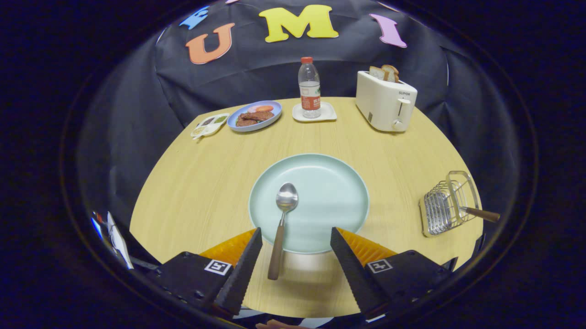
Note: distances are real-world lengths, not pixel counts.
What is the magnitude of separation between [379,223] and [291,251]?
0.495 ft

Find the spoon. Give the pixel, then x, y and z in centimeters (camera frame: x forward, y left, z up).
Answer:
[281,224], at (20.8, 2.4, -10.0)

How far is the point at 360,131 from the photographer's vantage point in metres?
0.38

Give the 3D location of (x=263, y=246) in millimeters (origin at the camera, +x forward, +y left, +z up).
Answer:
(199, 53, -146)

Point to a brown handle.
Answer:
(480, 214)

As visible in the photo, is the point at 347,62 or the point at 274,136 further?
the point at 347,62

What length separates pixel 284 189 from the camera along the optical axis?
0.27 metres

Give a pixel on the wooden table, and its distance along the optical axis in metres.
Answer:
[192,183], 0.311 metres

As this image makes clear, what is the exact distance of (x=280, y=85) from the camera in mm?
605

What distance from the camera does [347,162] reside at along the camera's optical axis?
30.7cm

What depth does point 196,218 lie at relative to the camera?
0.778ft

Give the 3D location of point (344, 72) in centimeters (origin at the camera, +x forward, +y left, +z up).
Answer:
(51.1, -21.6, 49.7)

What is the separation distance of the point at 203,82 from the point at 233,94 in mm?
227

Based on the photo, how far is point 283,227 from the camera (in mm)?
202

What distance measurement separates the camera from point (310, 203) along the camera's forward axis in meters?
0.25

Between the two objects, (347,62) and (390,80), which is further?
(347,62)

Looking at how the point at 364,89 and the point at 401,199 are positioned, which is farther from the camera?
the point at 364,89

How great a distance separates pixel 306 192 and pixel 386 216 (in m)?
0.16

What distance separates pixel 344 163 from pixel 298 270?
23.2 centimetres

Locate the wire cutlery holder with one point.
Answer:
(446, 203)

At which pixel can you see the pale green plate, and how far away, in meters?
[339,192], 0.254 meters

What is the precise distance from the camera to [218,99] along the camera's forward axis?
0.65 metres
